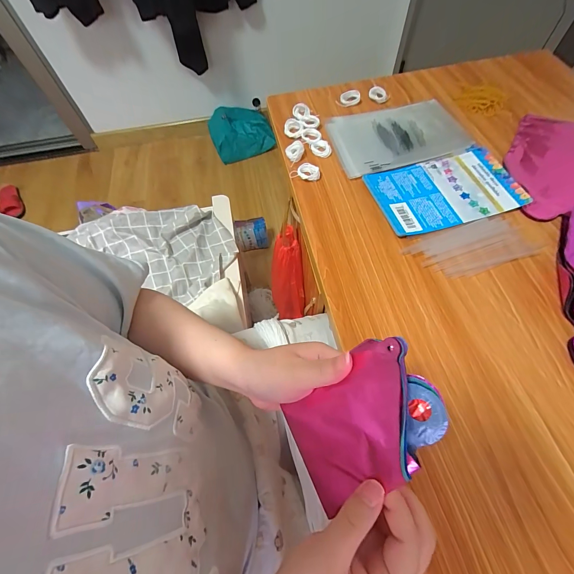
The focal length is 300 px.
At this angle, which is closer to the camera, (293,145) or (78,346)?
(78,346)

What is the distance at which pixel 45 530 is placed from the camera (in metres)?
0.16

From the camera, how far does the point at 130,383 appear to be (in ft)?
0.78

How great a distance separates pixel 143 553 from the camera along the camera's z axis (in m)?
0.19

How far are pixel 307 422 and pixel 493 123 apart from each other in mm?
559

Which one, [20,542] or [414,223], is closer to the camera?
[20,542]

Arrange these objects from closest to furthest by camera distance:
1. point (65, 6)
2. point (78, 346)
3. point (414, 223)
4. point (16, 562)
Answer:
point (16, 562) → point (78, 346) → point (414, 223) → point (65, 6)

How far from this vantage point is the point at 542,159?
43.8 cm

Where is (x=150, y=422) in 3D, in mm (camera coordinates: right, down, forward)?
(-110, 109, 237)

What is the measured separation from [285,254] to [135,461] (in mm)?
525

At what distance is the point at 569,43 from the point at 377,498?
128.8 centimetres

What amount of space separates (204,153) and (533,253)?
1616 millimetres

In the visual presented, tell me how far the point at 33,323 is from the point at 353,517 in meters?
0.25

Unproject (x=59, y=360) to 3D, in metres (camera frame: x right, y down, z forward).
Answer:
(-0.154, 0.050, 0.200)

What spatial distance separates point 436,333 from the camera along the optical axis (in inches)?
12.60

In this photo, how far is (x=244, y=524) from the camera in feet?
1.07

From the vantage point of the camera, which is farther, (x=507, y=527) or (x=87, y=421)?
(x=507, y=527)

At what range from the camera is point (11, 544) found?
14.6cm

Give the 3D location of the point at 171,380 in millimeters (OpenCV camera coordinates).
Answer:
(-111, 90, 284)

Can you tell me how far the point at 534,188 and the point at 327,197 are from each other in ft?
0.93

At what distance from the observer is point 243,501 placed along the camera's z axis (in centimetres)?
34.9

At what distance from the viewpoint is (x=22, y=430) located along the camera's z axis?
0.17m

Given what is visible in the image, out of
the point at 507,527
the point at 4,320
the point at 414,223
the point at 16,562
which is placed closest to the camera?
the point at 16,562
